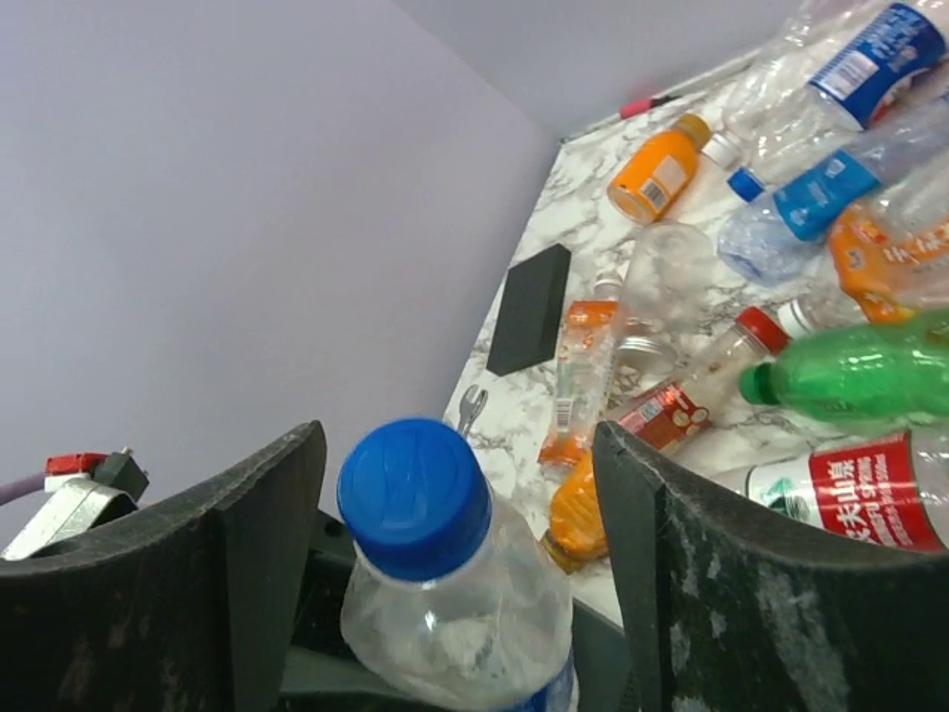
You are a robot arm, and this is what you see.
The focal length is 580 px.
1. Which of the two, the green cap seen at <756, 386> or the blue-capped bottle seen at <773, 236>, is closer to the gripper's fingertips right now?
green cap
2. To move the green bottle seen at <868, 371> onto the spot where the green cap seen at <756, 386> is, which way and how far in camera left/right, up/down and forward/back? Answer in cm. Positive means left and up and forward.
[+3, -1, +8]
